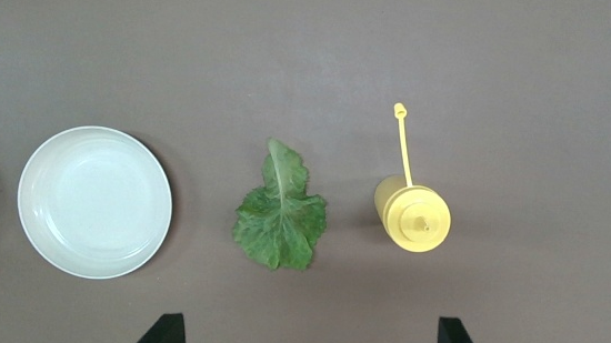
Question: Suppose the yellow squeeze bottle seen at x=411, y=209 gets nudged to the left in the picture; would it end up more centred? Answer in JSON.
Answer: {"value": "yes"}

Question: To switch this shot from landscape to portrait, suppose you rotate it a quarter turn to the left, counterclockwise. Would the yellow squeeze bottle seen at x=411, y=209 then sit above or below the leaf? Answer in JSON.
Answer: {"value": "above"}

